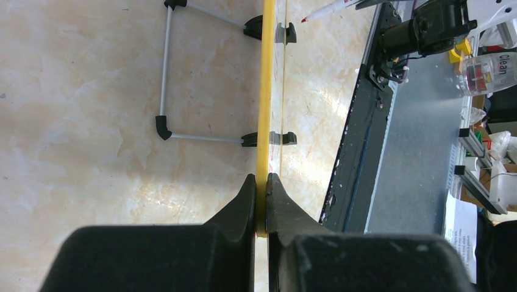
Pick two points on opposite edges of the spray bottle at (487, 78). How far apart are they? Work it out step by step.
Physical span ≈ 11.2 cm
Edge pixels: (484, 55), (490, 92)
Span in pixels = √((490 - 484)² + (92 - 55)²) = 37 px
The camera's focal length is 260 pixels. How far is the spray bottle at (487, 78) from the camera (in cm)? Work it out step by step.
Distance from the camera = focal length · physical span / span in pixels = 260 · 11.2 / 37 = 78.7 cm
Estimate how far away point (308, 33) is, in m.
0.420
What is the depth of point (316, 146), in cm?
42.2
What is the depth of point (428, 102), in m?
0.685
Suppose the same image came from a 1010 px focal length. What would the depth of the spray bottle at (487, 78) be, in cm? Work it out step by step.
Distance from the camera = focal length · physical span / span in pixels = 1010 · 11.2 / 37 = 305.7 cm
